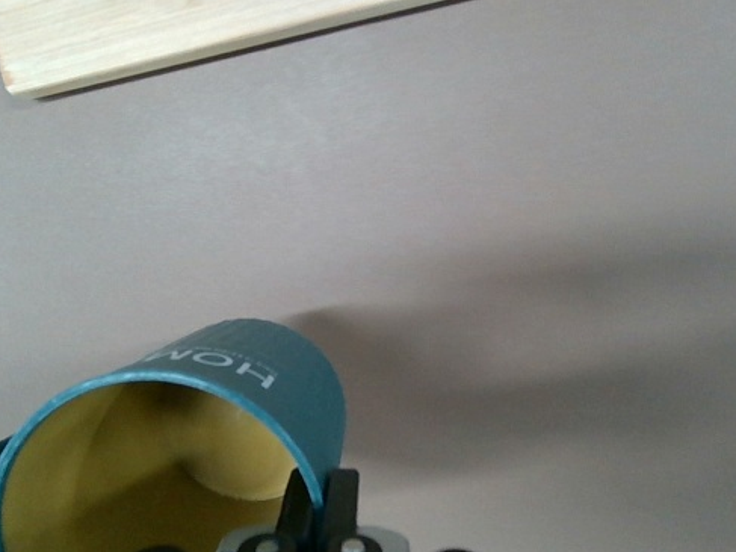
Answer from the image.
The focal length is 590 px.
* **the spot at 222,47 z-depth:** 267 millimetres
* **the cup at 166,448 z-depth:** 215 millimetres
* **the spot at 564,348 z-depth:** 273 millimetres
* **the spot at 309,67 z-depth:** 270 millimetres
